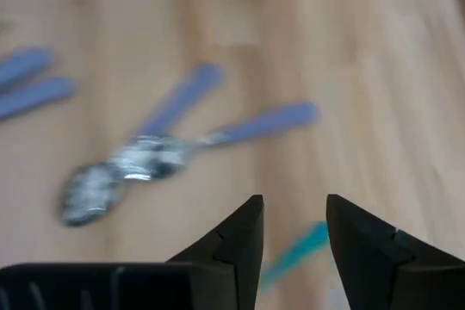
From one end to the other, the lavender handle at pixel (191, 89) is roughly 3.3 inches.
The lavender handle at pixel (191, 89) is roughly 0.8 inches across.
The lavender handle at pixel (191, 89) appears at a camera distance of 9.2 inches.
